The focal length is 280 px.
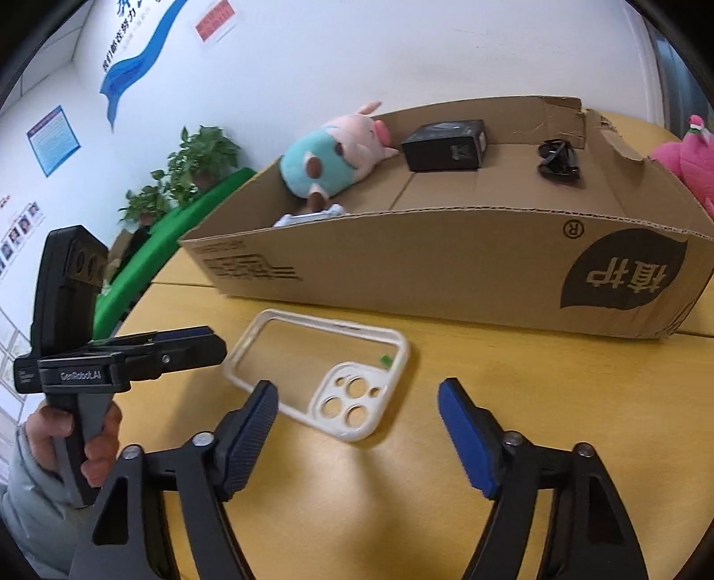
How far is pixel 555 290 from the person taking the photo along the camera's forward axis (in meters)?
0.110

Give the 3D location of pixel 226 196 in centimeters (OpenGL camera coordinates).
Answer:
(-60.4, 52.3, -108.3)

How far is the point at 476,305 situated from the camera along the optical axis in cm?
14.6

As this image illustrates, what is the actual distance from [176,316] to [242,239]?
25.2 cm

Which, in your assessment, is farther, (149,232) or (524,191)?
(149,232)

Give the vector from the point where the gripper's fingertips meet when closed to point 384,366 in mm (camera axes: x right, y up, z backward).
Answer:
(16, 1, -42)

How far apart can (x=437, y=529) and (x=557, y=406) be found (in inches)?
3.49

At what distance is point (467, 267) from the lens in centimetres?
12.6

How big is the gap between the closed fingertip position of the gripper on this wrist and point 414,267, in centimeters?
6.7

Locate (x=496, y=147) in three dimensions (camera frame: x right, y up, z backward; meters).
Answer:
(0.205, 0.239, -0.312)

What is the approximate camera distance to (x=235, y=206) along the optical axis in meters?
0.305

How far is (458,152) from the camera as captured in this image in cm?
27.6

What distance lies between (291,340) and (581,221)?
0.683 ft

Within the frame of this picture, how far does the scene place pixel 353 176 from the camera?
13.66 inches

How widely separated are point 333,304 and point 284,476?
131 millimetres

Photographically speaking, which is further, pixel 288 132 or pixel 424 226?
pixel 288 132

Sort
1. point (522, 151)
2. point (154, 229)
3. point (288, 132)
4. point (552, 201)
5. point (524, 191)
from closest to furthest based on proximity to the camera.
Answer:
point (552, 201) < point (524, 191) < point (522, 151) < point (288, 132) < point (154, 229)

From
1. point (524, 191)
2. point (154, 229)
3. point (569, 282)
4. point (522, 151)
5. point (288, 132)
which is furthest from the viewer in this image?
point (154, 229)

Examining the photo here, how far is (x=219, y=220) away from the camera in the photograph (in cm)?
28.9

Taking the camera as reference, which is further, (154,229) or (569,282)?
(154,229)

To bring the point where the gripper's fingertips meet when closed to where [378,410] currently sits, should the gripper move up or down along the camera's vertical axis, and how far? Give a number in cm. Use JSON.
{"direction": "down", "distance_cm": 2.1}

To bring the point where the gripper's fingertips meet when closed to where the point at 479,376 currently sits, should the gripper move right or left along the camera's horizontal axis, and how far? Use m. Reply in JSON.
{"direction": "right", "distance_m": 0.068}

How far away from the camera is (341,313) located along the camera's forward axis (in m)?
0.217

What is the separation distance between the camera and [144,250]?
38.77 inches

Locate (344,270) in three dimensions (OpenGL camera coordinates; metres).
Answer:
(-0.008, 0.025, -0.170)

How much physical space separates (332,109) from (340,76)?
0.462 ft

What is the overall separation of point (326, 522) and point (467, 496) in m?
0.076
